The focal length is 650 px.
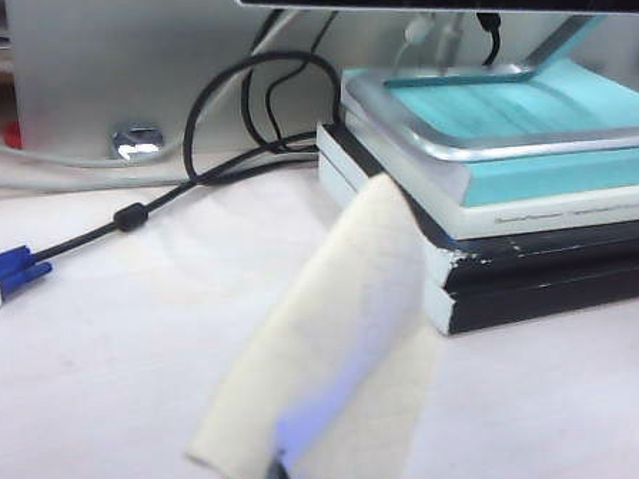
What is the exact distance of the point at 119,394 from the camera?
0.343 metres

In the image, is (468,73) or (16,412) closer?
(16,412)

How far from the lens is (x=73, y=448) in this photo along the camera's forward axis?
12.29 inches

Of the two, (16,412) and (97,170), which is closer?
(16,412)

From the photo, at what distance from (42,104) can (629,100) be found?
0.486m

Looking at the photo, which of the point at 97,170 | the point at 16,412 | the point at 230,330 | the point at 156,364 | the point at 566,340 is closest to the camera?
the point at 16,412

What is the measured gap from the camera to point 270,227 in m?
0.497

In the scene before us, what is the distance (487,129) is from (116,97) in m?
0.293

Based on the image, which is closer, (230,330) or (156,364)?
(156,364)

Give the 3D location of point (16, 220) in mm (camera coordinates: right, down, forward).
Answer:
(-213, -14, 458)

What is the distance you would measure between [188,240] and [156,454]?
18.5cm

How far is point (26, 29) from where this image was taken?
18.48 inches

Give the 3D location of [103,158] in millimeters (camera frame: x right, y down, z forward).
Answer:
(-176, -66, 528)

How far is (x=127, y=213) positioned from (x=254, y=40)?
0.588 feet

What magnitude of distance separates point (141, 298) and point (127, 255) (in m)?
0.047

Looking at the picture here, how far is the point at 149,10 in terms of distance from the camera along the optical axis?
0.491 meters

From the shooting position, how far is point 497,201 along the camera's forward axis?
42.5 centimetres

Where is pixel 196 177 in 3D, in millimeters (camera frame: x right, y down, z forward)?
(-97, -49, 510)

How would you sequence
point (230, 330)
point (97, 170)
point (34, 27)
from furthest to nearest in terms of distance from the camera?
point (97, 170) > point (34, 27) > point (230, 330)

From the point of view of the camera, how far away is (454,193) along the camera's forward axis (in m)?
0.421

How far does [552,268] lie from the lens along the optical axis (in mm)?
442

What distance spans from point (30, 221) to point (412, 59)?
0.335m

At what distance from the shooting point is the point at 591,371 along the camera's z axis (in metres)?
0.410
